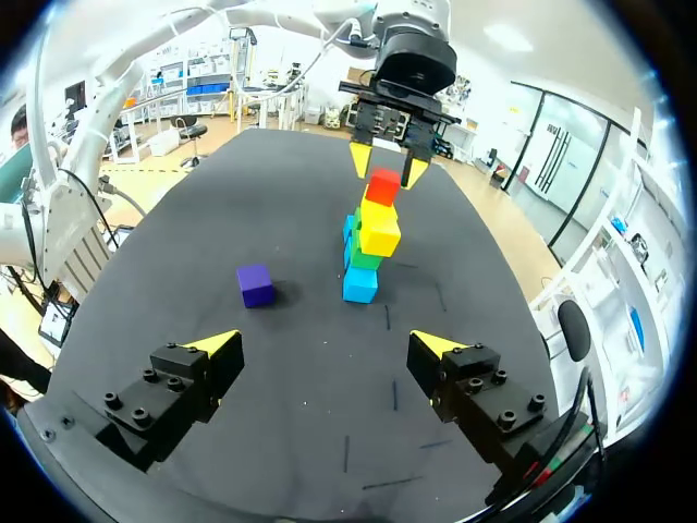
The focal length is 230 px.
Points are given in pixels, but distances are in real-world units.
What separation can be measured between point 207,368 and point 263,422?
0.126m

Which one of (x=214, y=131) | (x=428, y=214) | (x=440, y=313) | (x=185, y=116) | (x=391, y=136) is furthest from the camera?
(x=214, y=131)

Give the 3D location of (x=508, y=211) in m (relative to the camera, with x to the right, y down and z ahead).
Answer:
(2.571, -0.624, 2.650)

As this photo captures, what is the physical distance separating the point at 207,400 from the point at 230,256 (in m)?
0.224

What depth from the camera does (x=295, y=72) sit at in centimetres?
160.1

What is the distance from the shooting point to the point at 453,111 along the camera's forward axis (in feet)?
10.961

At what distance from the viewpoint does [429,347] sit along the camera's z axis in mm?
82

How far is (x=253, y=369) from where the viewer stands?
6.96 inches

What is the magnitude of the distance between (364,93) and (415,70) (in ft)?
0.204

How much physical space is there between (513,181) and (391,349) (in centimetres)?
536.2

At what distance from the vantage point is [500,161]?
373.7 centimetres

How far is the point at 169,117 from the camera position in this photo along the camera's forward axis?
309.1 cm

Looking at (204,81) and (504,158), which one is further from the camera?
(504,158)

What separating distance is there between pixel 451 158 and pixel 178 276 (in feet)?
15.313

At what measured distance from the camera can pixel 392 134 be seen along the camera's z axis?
235.7 cm

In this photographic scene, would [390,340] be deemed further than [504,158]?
No

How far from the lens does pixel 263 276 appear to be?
0.217 metres

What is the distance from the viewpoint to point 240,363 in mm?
96

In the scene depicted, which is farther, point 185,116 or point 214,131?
point 214,131

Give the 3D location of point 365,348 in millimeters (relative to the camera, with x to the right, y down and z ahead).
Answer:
(31, 93, 213)

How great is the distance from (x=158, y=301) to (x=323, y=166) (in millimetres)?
425

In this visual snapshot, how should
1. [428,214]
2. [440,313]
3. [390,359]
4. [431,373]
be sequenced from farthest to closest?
[428,214] > [440,313] > [390,359] > [431,373]

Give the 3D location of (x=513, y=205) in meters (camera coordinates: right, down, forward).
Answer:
(3.016, -0.820, 2.941)
